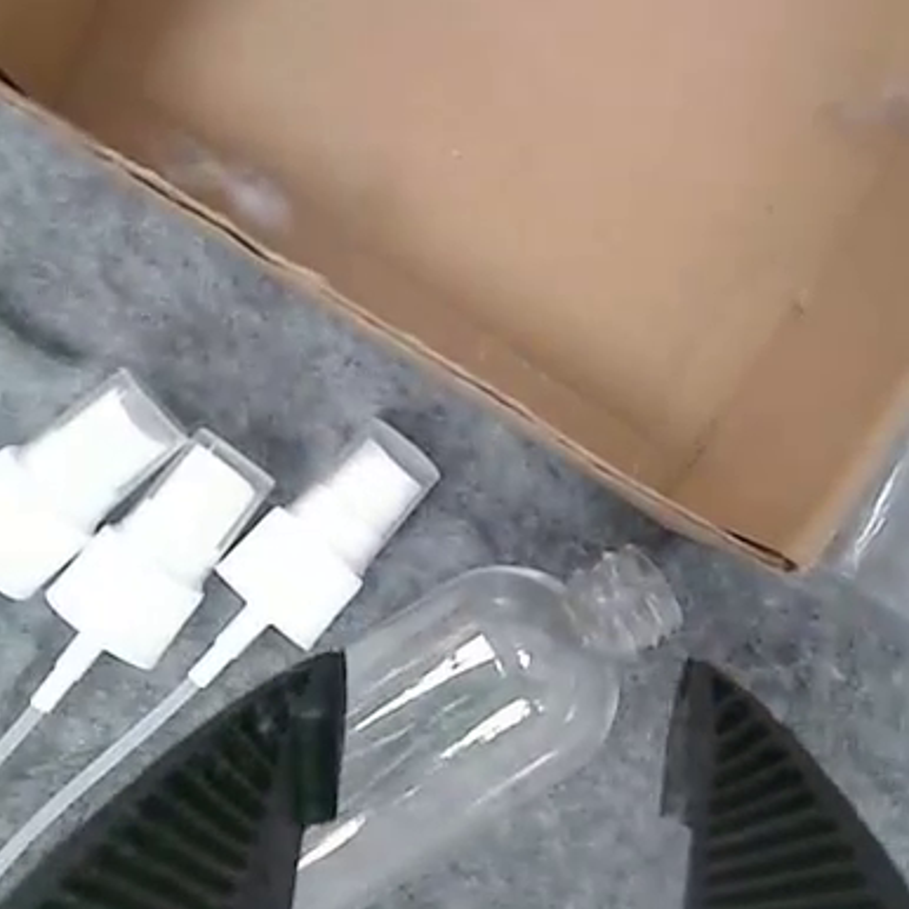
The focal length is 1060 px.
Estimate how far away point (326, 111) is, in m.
0.199
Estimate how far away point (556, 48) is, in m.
0.204
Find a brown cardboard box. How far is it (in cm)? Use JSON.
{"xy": [691, 208], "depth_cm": 21.3}
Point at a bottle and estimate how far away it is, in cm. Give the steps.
Position in the image: (486, 691)
Endpoints: (387, 622), (508, 807)
Span in the image = √((508 − 387)² + (807 − 622)²) = 221 px
Actual span ≈ 4.8 cm
Distance = focal length × actual span ÷ span in the image = 1060 × 4.8 ÷ 221 = 23.0 cm
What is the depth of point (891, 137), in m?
0.218
